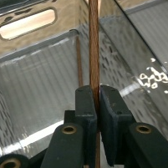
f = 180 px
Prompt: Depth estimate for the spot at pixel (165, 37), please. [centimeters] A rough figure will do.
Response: 31 centimeters.

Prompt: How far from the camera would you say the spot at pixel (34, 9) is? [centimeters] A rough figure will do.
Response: 24 centimeters.

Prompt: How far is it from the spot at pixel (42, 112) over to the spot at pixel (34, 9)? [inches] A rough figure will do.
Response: 5 inches.

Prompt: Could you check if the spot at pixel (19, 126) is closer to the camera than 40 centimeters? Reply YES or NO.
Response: YES.

